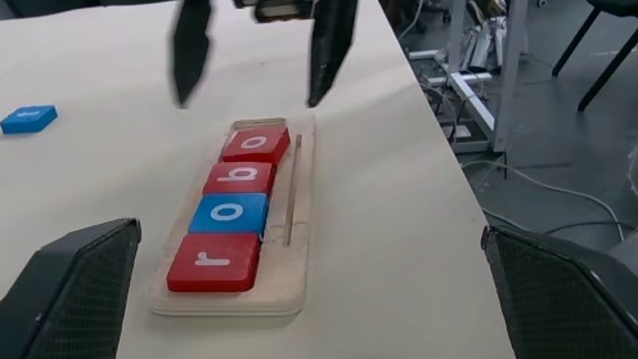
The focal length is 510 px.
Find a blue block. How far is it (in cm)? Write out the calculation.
Pixel: (27, 120)
Edges: (0, 122), (55, 117)
Size in pixels = √((55 - 0)² + (122 - 117)²) = 55 px
True size ≈ 3.8 cm
Depth = focal length × true size / size in pixels = 510 × 3.8 / 55 = 35.2 cm
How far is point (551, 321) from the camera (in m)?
0.078
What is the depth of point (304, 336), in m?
0.182
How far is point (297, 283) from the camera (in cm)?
17.9
